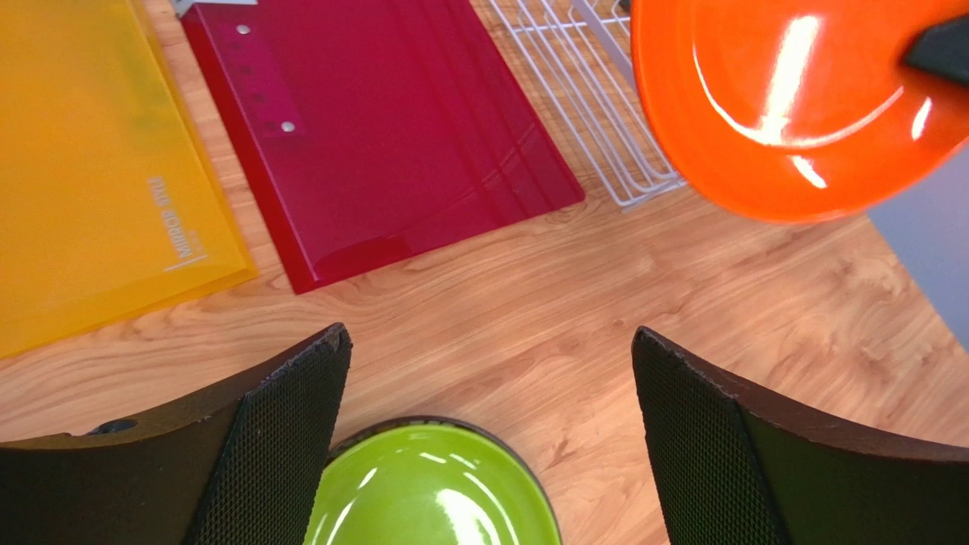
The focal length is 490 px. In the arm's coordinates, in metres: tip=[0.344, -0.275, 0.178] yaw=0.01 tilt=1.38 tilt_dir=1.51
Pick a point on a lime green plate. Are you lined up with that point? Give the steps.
Lime green plate: at (425, 483)
Spot straight below the gripper: (399, 425)
Gap right in the image ≈ 0.020 m
Gap up in the image ≈ -0.027 m
Image right, in the arm's axes = (cos(yaw), sin(yaw)) = (cos(0.01), sin(0.01)) = (1.000, 0.010)
Image up, in the arm's axes = (-sin(yaw), cos(yaw)) = (-0.010, 1.000)
Move = gap right · image right + gap up · image up = 0.020 · (1.000, 0.010) + (-0.027) · (-0.010, 1.000) = (0.020, -0.027) m
Target = tip + move = (0.344, -0.275) + (0.020, -0.027) = (0.364, -0.302) m
Length of the move = √(0.020² + (-0.027)²) = 0.034 m
Lined up (within 0.02 m)? 0.034 ≥ 0.02, so no
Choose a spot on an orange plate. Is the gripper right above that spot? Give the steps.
Orange plate: at (802, 126)
Spot straight below the gripper: (399, 425)
Gap right in the image ≈ 0.107 m
Gap up in the image ≈ 0.083 m
Image right, in the arm's axes = (cos(yaw), sin(yaw)) = (cos(0.01), sin(0.01)) = (1.000, 0.010)
Image up, in the arm's axes = (-sin(yaw), cos(yaw)) = (-0.010, 1.000)
Move = gap right · image right + gap up · image up = 0.107 · (1.000, 0.010) + 0.083 · (-0.010, 1.000) = (0.106, 0.084) m
Target = tip + move = (0.344, -0.275) + (0.106, 0.084) = (0.450, -0.191) m
Length of the move = √(0.106² + 0.084²) = 0.135 m
Lined up (within 0.02 m)? 0.135 ≥ 0.02, so no
